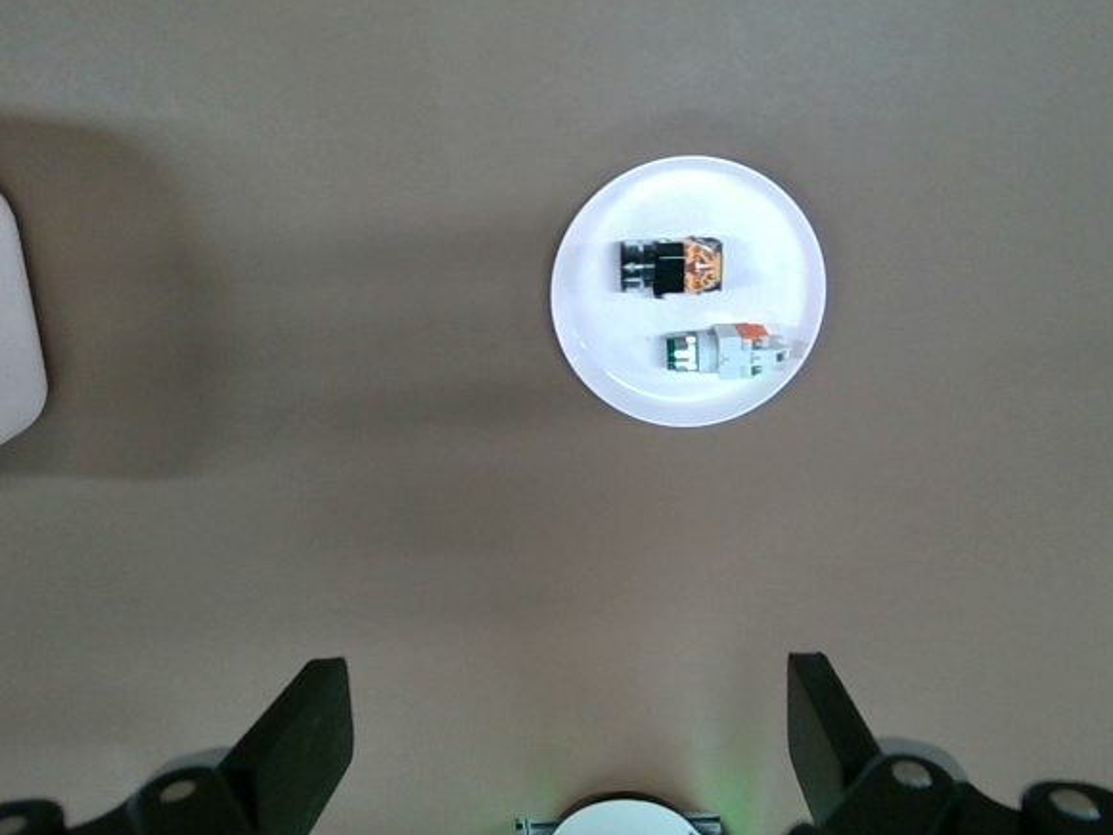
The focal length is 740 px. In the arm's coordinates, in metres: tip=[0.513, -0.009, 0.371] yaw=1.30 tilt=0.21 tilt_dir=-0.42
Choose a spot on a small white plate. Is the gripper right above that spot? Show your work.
Small white plate: pixel (610, 330)
Going straight down, the gripper lands at: (611, 312)
Gap right in the picture ≈ -0.001 m
Gap up in the picture ≈ -0.014 m
Picture right, in the arm's axes = (cos(yaw), sin(yaw)) = (cos(1.30), sin(1.30)) = (0.267, 0.964)
Picture up, in the arm's axes = (-sin(yaw), cos(yaw)) = (-0.964, 0.267)
Move = gap right * picture right + gap up * picture up = -0.001 * (0.267, 0.964) + (-0.014) * (-0.964, 0.267) = (0.013, -0.005) m
Goal = tip + move = (0.513, -0.009) + (0.013, -0.005) = (0.526, -0.014) m
Distance to move = sqrt(0.013^2 + (-0.005)^2) = 0.014 m
Lined up (within 0.02 m)? 0.014 < 0.02, so yes
